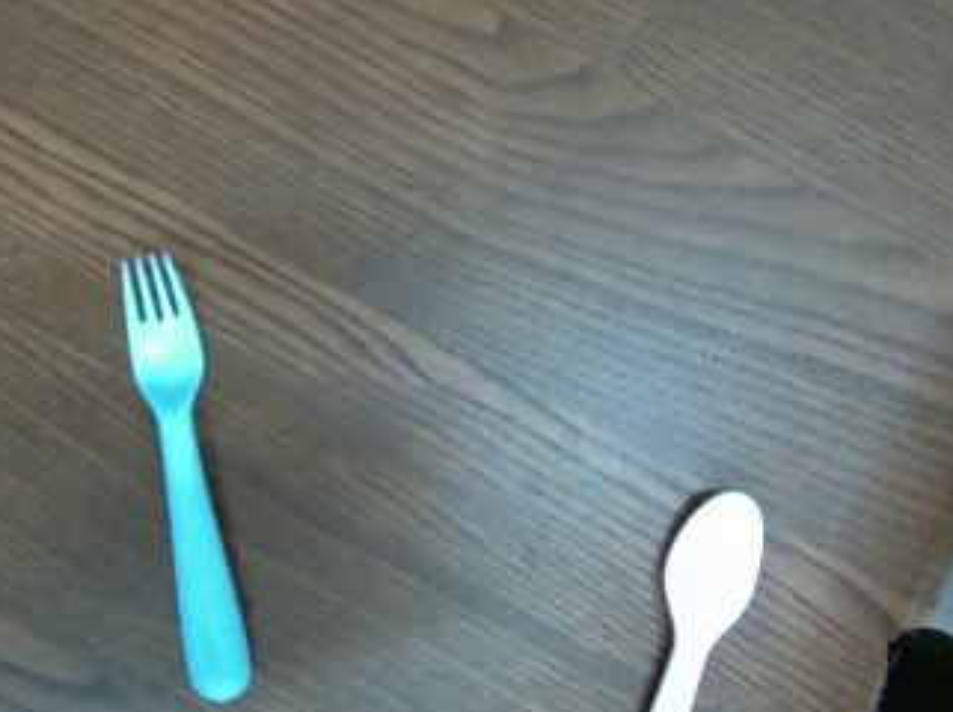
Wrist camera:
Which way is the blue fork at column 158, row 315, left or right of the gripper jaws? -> Left
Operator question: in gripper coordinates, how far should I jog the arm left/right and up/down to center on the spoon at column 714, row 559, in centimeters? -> 10.7 centimeters to the right and 15.8 centimeters down
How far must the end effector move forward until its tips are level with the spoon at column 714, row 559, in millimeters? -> 203 millimeters
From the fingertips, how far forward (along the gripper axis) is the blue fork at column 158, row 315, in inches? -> 9.4 inches
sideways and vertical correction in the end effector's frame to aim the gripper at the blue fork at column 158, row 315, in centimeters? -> 9.2 centimeters to the left and 7.8 centimeters down
